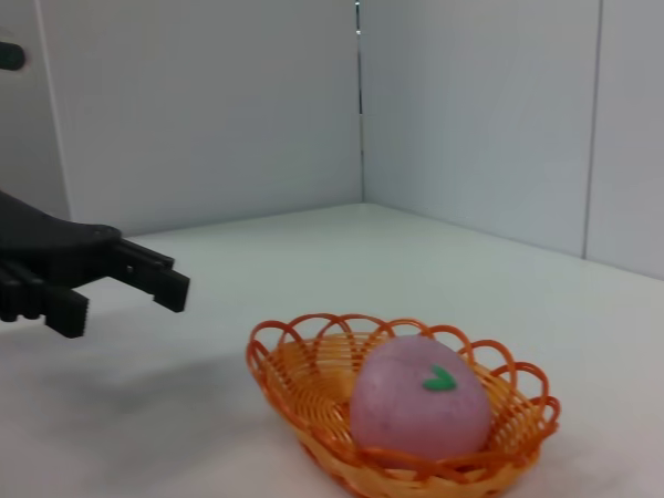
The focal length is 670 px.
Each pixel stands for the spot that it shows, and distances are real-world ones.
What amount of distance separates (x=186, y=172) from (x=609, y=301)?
52.6 cm

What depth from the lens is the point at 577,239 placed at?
63.7 cm

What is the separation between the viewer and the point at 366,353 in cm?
38.9

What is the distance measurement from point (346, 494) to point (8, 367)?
27.1 cm

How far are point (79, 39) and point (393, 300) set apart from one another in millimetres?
481

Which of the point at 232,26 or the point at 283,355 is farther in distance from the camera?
the point at 232,26

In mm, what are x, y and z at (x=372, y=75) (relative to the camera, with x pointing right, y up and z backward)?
(54, 231, -898)

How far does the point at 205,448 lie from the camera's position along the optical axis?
0.338m

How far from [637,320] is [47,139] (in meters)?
0.667

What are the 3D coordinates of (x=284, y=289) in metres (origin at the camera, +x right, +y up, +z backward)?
(-0.041, -0.035, -0.585)

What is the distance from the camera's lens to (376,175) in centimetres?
92.2

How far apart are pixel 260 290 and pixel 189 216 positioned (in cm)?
29.8

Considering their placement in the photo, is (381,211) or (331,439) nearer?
(331,439)

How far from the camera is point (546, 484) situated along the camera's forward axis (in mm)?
296

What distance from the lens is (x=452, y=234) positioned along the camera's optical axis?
758 millimetres

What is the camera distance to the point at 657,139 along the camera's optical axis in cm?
55.0

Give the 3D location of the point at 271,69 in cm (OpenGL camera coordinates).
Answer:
(-7.7, 22.9, -86.0)

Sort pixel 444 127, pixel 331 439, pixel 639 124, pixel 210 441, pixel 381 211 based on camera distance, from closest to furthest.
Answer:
1. pixel 331 439
2. pixel 210 441
3. pixel 639 124
4. pixel 444 127
5. pixel 381 211

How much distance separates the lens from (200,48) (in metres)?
0.816

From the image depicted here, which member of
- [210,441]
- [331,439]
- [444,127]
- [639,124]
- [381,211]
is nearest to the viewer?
[331,439]

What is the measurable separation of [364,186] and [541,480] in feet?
2.244

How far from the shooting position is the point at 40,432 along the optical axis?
0.364 metres

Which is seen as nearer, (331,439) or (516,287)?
(331,439)
